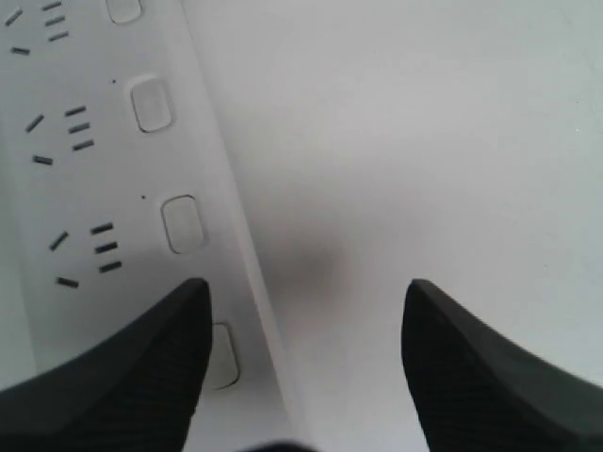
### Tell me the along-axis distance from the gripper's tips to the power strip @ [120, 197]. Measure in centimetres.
4.3 centimetres.

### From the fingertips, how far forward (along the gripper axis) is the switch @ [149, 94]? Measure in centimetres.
6.1 centimetres.

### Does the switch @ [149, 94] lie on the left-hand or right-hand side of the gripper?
Left.

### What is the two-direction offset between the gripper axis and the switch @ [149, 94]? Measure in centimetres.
Left: 5.2 centimetres, then up: 5.4 centimetres.

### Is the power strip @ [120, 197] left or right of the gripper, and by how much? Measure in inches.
Left: 2.3 inches.

